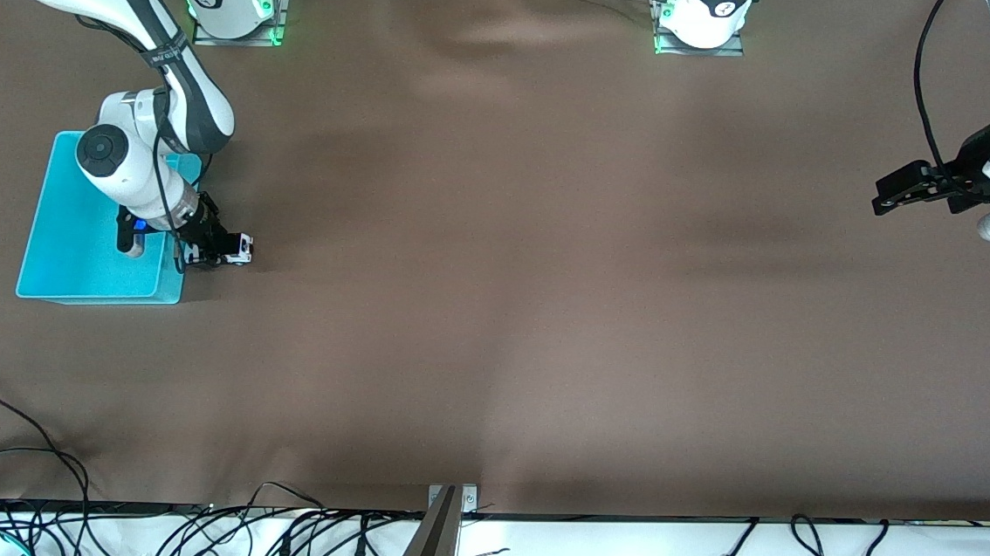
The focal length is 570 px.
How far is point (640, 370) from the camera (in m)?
1.02
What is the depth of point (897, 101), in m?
1.21
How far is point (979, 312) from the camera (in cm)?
106.8
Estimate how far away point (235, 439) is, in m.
0.99
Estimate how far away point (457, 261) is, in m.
1.09
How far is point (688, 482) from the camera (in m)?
0.97
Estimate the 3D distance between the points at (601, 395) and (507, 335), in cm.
19.7
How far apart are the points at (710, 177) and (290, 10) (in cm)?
97.8
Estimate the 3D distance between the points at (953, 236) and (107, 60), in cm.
177.7
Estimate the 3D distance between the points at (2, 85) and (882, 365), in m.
1.85
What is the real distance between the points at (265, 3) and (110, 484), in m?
0.99
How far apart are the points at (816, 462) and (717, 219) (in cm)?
45.8
